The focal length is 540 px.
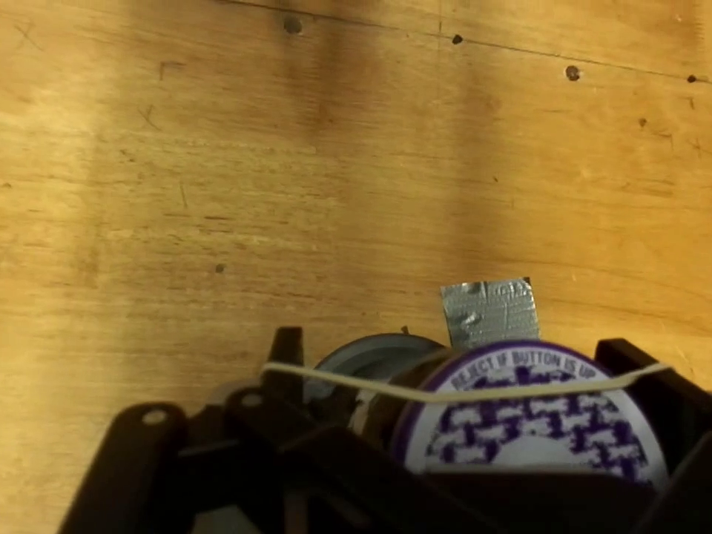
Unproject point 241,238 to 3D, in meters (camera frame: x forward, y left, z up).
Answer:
(0.256, 0.054, 0.013)

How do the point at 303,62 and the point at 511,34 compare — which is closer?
the point at 303,62

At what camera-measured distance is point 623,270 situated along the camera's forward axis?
0.295 m

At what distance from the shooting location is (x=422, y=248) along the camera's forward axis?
0.274 m

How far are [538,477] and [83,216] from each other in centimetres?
22.2

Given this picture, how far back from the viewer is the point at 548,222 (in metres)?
0.291

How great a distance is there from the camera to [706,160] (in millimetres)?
319

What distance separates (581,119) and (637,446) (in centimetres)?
22.6

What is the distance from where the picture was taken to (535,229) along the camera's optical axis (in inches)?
11.36

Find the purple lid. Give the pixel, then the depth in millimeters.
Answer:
[528, 423], 127 millimeters

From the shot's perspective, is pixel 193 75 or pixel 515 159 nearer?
pixel 193 75

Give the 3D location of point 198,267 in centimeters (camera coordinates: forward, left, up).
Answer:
(24.9, 7.3, 0.0)

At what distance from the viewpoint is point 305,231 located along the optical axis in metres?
0.263

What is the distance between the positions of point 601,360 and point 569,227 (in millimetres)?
153

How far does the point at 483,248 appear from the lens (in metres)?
0.281

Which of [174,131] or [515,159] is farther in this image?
[515,159]

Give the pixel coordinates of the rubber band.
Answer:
(440, 397)

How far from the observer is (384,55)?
11.43 inches

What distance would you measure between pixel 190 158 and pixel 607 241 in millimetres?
221
